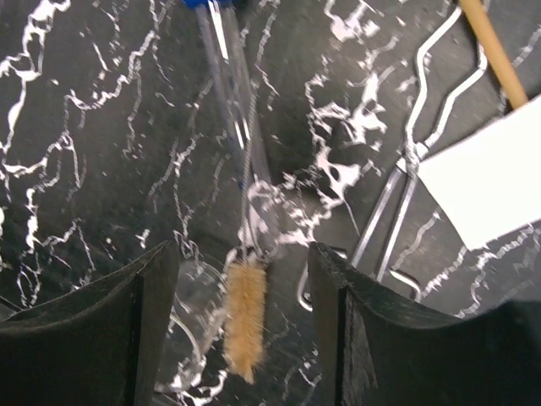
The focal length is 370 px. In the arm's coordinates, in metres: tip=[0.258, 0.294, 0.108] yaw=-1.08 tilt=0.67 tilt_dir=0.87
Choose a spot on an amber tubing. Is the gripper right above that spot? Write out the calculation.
Amber tubing: at (494, 61)
Where the gripper would land: (286, 198)
Error right in the picture ≈ 0.105 m
Error up in the picture ≈ 0.079 m
Picture right, in the arm's axes = (cos(yaw), sin(yaw)) = (cos(-1.08), sin(-1.08)) = (0.471, -0.882)
Picture up, in the arm's axes = (-sin(yaw), cos(yaw)) = (0.882, 0.471)
Move = error right · picture right + error up · picture up = 0.105 · (0.471, -0.882) + 0.079 · (0.882, 0.471) = (0.119, -0.055) m
New position = tip + move = (0.258, 0.294) + (0.119, -0.055) = (0.377, 0.239) m
Length of the move = √(0.119² + (-0.055)²) = 0.131 m
Lined up (within 0.02 m)? 0.131 ≥ 0.02, so no
